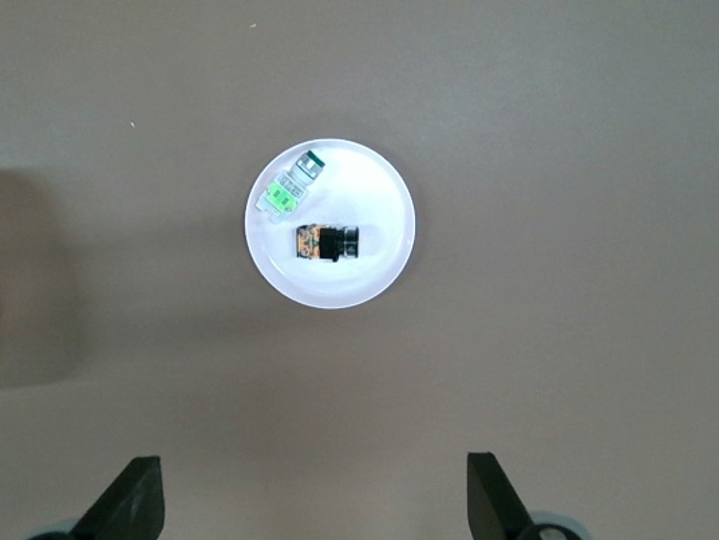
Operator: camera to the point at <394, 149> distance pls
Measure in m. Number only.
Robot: 0.560
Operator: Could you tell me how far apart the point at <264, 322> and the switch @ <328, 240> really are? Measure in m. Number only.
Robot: 0.131
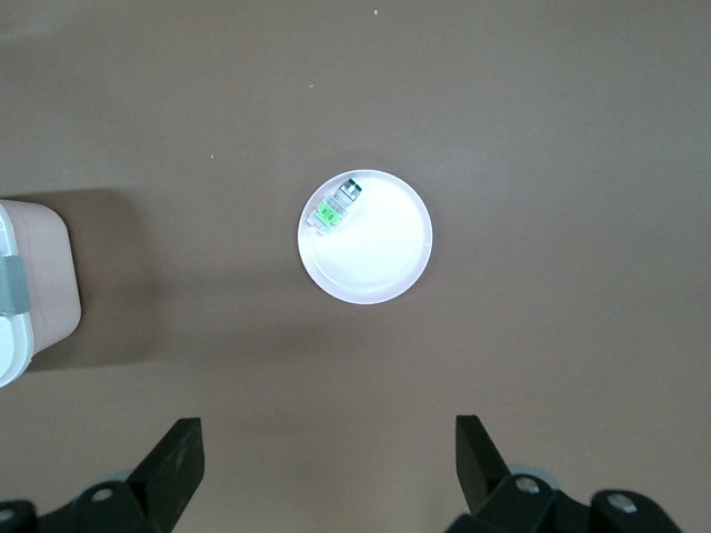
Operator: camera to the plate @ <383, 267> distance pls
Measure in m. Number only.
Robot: 0.605
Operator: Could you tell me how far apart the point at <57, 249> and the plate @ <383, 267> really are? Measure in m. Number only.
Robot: 0.439
